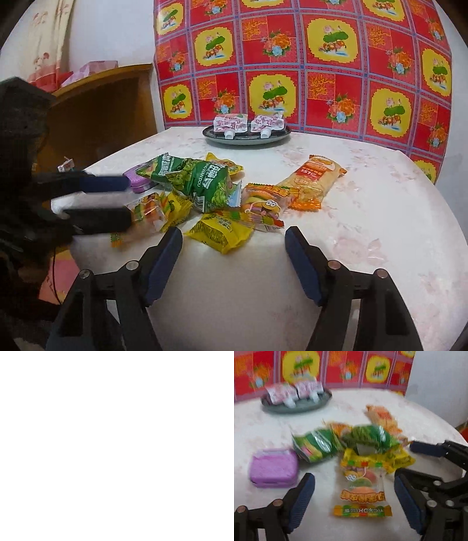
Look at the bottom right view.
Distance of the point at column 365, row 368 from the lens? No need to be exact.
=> 17 in.
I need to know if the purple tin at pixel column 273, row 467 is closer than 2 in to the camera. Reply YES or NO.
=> NO.
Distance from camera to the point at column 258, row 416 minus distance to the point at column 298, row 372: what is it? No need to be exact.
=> -4 in.
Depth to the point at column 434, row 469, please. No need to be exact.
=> 7 in.
